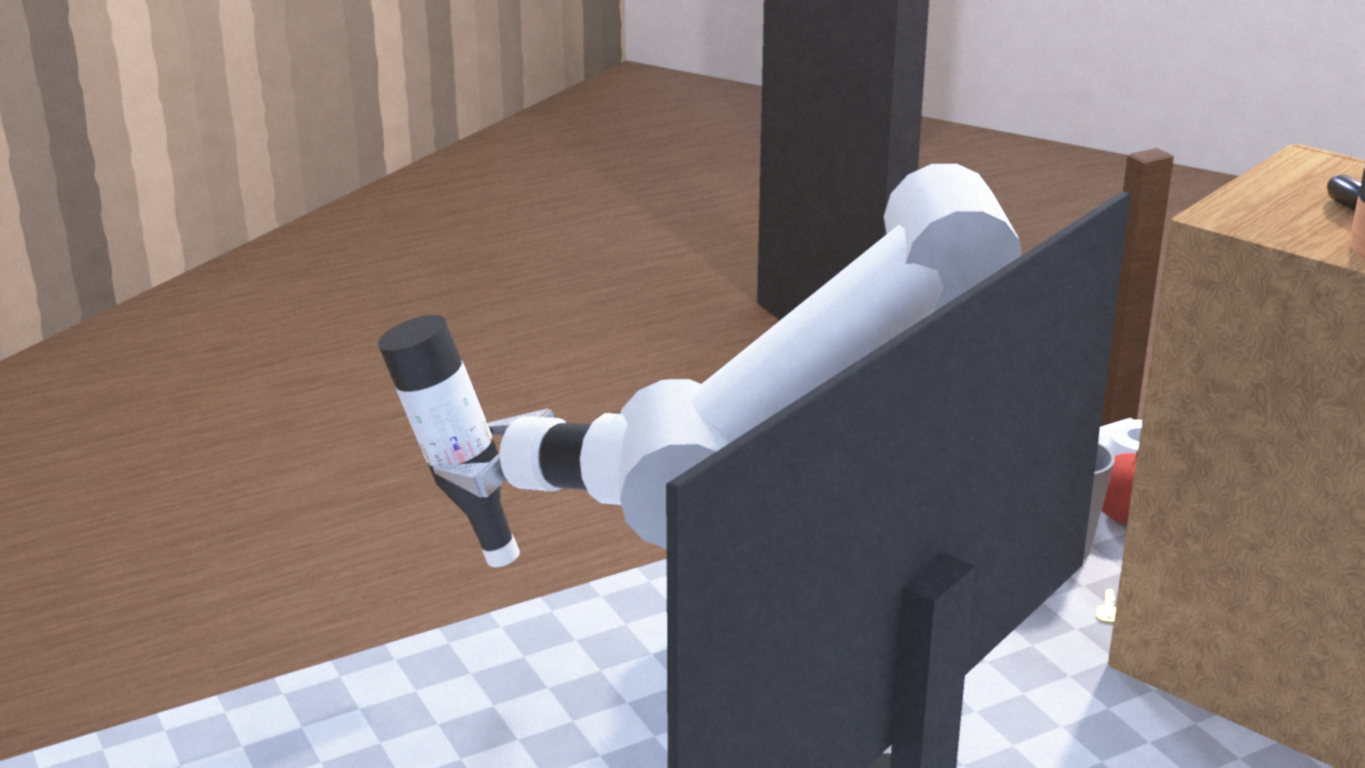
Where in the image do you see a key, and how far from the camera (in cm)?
(1107, 609), 164.5 cm

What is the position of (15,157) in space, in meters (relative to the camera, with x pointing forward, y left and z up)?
(3.649, 1.394, 0.473)

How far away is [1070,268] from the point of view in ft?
4.129

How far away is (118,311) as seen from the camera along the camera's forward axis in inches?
156.01

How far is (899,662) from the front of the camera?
1.220 m

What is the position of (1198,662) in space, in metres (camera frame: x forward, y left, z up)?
(1.504, -0.445, -0.240)

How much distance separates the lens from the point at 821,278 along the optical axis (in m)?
3.714

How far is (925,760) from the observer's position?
124.9cm

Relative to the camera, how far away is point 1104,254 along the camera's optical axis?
4.268 feet

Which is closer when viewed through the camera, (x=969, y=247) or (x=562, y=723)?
(x=969, y=247)

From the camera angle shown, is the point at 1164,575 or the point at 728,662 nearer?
the point at 728,662

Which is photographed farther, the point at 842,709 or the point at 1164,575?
the point at 1164,575

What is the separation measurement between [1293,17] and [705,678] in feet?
12.934

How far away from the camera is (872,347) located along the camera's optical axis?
138.7 cm

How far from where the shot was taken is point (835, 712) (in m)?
1.169

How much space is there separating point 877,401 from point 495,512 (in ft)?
1.749

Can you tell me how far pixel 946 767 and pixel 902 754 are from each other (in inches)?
2.00

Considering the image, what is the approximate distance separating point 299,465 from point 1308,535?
7.625 ft
